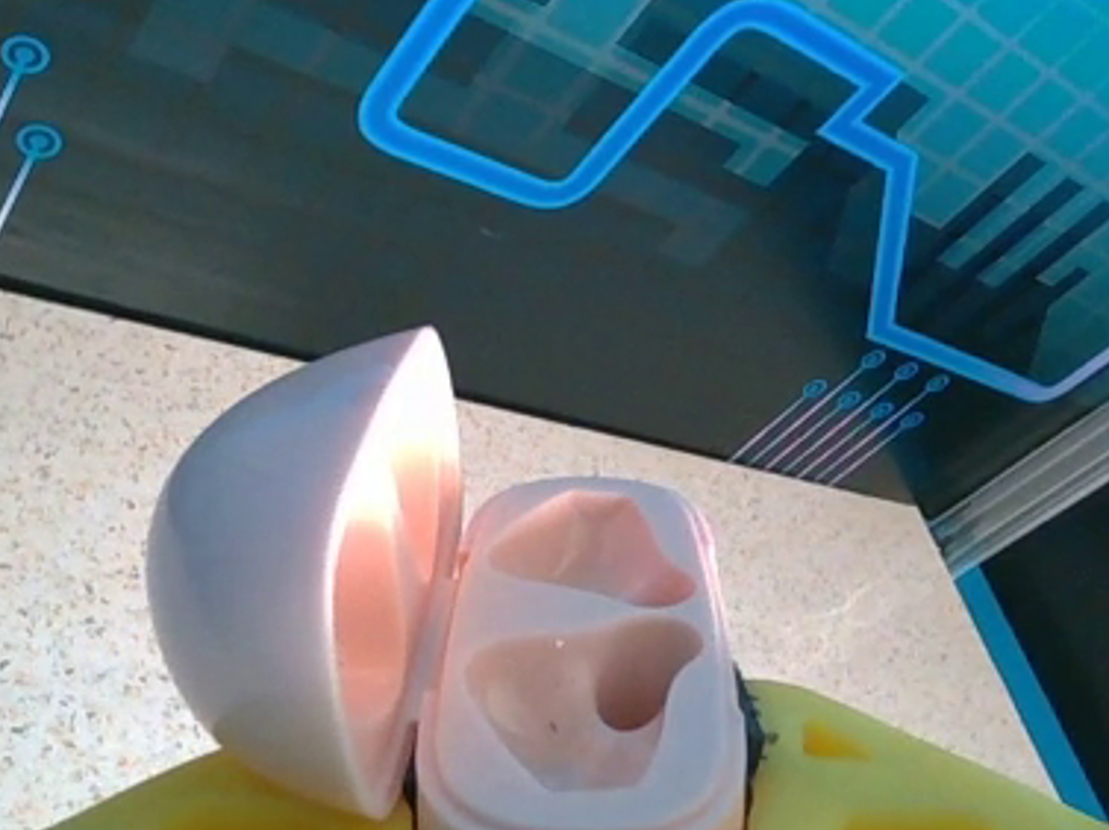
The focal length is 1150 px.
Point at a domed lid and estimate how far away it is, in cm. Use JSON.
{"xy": [310, 522], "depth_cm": 6.5}
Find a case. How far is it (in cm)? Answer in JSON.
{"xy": [539, 654], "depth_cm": 7.3}
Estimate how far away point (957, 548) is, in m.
0.953
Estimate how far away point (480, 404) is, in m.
0.683
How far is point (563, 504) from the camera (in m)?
0.086
